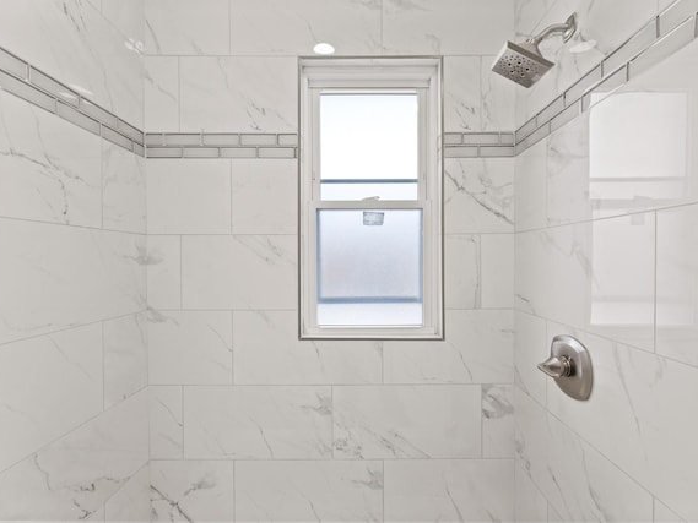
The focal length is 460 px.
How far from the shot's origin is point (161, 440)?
5.81 ft

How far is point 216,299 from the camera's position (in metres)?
1.76

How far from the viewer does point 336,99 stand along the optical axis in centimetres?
188

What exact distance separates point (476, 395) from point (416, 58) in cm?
131

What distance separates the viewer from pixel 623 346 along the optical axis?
1.00 meters

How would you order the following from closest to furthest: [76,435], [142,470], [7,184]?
[7,184], [76,435], [142,470]

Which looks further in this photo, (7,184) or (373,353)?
(373,353)

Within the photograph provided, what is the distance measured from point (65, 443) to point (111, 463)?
279 mm

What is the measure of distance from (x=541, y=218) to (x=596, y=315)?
1.46ft

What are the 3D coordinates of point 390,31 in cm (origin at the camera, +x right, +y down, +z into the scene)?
(16, -87, 172)

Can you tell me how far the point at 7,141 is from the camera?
1.07 meters

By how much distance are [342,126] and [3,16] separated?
3.66 ft

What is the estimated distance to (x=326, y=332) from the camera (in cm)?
182

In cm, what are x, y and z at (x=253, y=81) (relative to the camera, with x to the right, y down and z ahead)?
(-36, -68, 174)

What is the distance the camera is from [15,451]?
109 cm

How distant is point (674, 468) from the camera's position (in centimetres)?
84

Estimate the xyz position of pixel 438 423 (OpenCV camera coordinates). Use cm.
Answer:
(34, 62, 174)

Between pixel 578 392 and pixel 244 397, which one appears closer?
pixel 578 392

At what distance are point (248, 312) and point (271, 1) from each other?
1177 mm

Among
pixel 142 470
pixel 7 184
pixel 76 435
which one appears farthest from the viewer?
pixel 142 470

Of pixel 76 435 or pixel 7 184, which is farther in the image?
pixel 76 435

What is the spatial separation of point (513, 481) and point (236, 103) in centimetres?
179

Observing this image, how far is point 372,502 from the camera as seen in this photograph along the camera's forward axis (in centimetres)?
175
